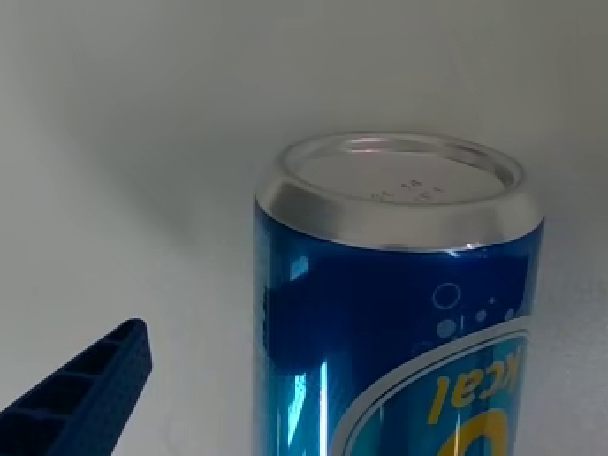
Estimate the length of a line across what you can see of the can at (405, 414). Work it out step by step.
True size ≈ 4.8 cm
Endpoints: (255, 413), (517, 415)
Size in pixels = √((517 - 255)² + (415 - 413)²) = 262 px
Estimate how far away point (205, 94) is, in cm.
16.1
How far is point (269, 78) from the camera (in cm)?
15.6
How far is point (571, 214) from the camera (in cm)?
15.0
